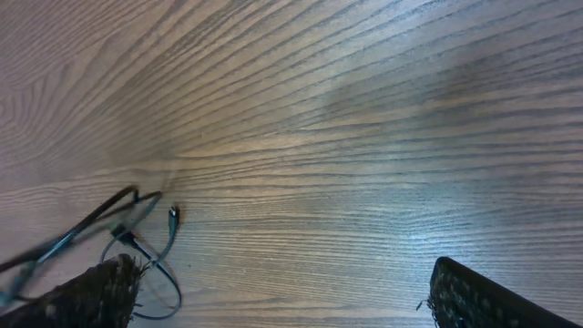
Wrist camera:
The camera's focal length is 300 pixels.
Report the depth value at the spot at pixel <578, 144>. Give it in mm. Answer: It's 153 mm away.
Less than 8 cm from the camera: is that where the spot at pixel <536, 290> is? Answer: No
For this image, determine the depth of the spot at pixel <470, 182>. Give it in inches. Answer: It's 7.2 in away.
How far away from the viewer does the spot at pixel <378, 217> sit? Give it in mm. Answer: It's about 217 mm away.
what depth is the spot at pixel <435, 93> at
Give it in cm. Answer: I'd say 17.2 cm.
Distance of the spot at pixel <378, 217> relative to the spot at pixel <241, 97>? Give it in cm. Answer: roughly 13.8 cm
